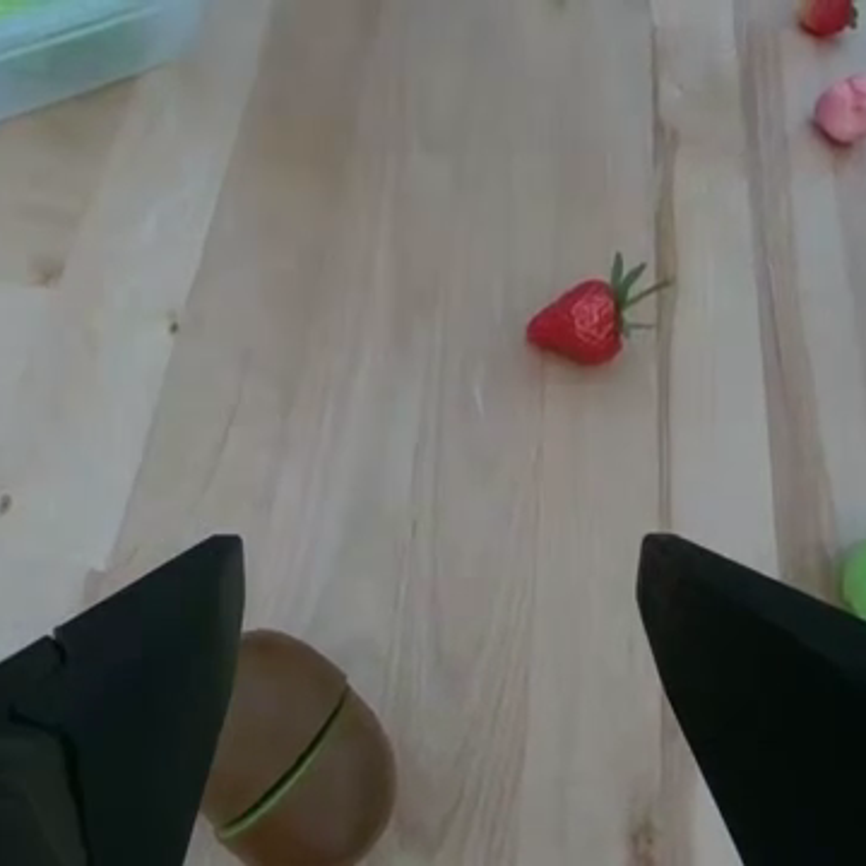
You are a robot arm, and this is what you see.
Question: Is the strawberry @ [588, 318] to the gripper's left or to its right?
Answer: Right

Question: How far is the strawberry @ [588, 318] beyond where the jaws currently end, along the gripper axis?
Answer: 18.9 cm

